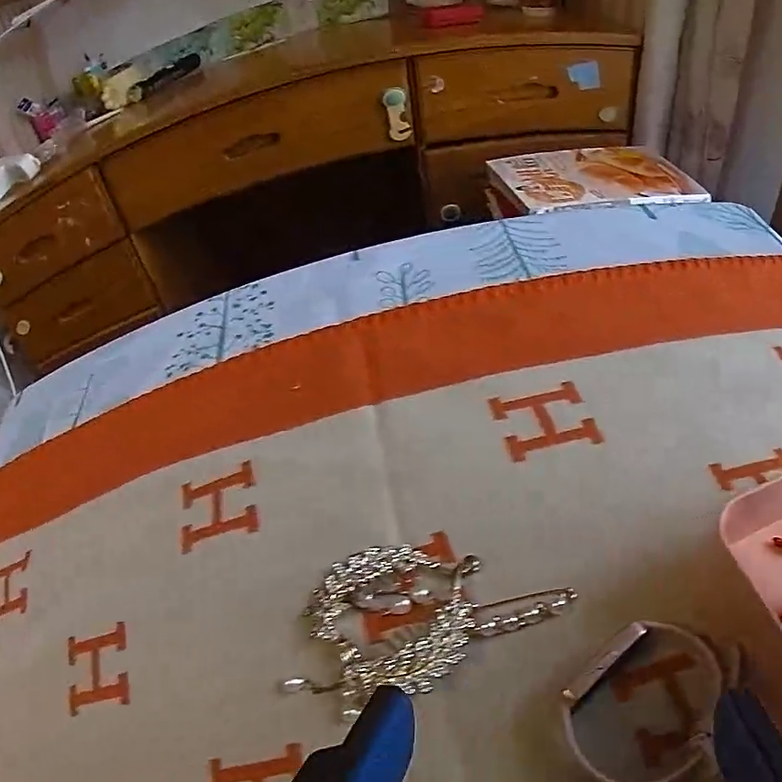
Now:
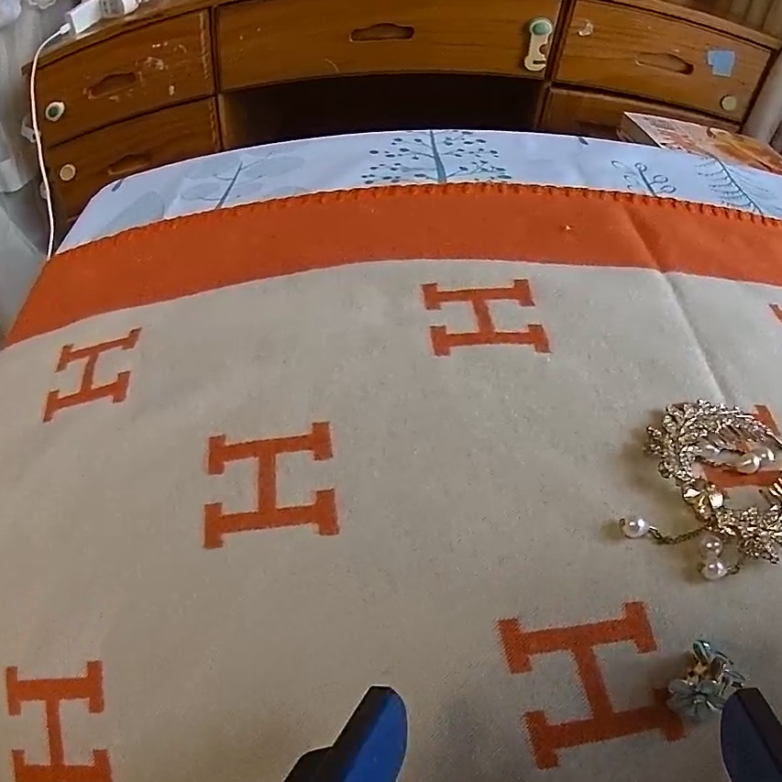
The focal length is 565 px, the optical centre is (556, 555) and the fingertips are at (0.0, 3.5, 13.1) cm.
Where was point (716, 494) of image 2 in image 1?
[353, 647]
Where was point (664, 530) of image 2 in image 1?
[320, 681]
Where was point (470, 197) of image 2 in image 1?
[230, 375]
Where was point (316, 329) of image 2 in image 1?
[120, 540]
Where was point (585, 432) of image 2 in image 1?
[273, 602]
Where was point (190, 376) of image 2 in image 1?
[57, 589]
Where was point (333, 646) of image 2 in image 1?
[127, 781]
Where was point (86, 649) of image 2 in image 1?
[24, 781]
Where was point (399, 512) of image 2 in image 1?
[159, 685]
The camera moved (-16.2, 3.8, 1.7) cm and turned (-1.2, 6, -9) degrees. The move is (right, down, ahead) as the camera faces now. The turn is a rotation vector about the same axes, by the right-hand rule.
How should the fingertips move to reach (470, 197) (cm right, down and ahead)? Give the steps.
Same point in image 1: (230, 375)
Lens distortion: too large to triangulate
Depth ≈ 25.0 cm
Right of the camera ≈ -4.5 cm
Down from the camera ≈ -18.7 cm
From the fingertips = (right, down, depth) − fingertips = (-4.5, -18.7, 25.0) − (0.0, 3.5, 13.1) = (-4.5, -22.2, 11.9) cm
Would the fingertips close on that exact spot? no
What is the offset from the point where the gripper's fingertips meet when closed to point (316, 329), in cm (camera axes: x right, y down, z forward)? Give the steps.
Same point in image 1: (120, 540)
Lens distortion: too large to triangulate
Depth ≈ 19.5 cm
Right of the camera ≈ -9.4 cm
Down from the camera ≈ -8.9 cm
From the fingertips = (right, down, depth) − fingertips = (-9.4, -8.9, 19.5) − (0.0, 3.5, 13.1) = (-9.4, -12.4, 6.4) cm
Would the fingertips close on that exact spot? no
